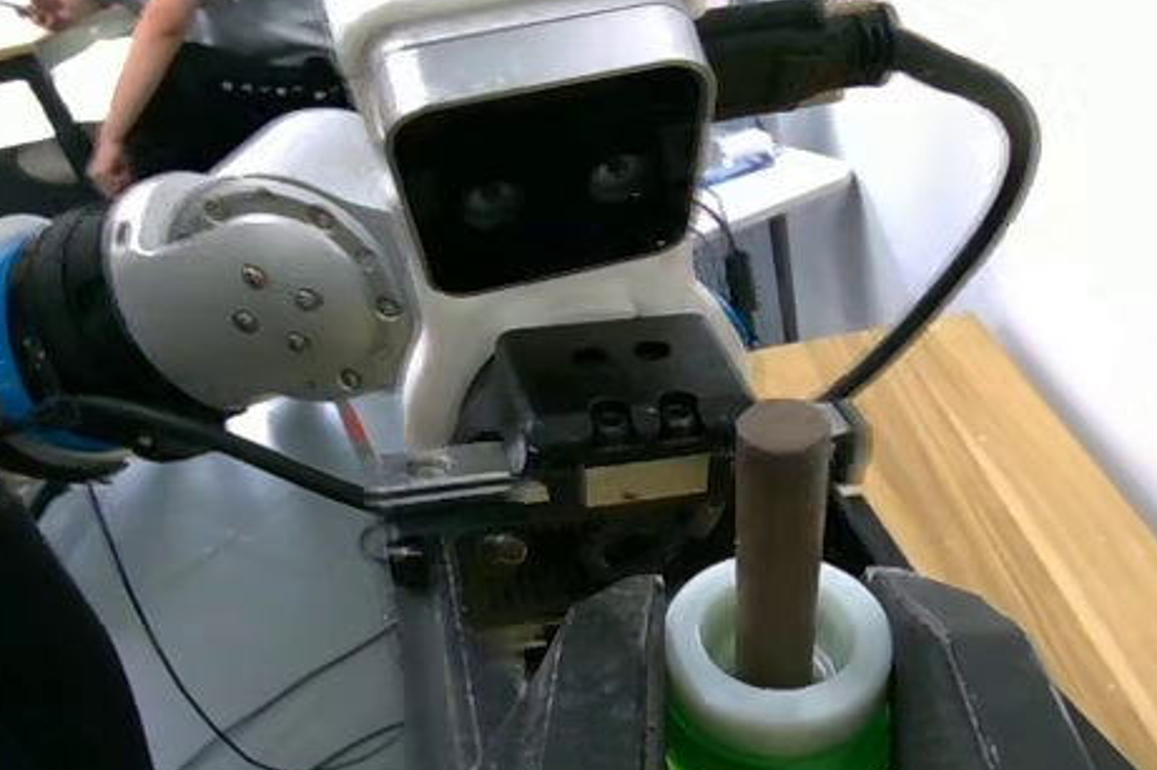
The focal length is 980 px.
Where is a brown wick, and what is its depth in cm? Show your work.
Position in the image: (784, 532)
Opposite edges: (784, 400), (784, 685)
Size in the image = 685 - 400 = 285 px
Actual size ≈ 2.5 cm
Depth = focal length × actual size / size in the image = 980 × 2.5 / 285 = 8.6 cm
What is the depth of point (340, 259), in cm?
20.7
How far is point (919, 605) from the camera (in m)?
0.086
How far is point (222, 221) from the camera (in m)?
0.207
